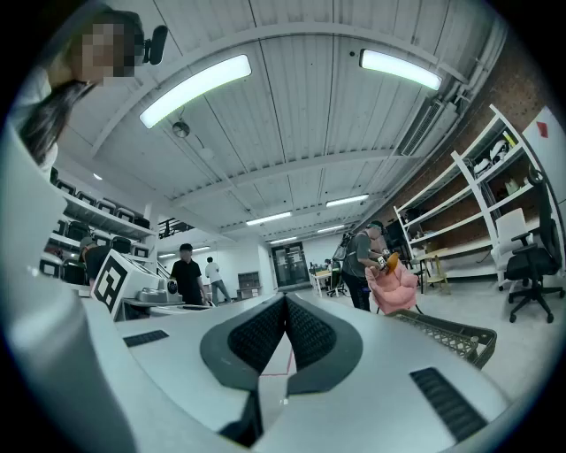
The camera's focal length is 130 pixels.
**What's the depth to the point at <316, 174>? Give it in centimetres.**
284.9cm

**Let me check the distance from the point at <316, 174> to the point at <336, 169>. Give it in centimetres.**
47.8cm

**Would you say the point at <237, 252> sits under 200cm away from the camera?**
No

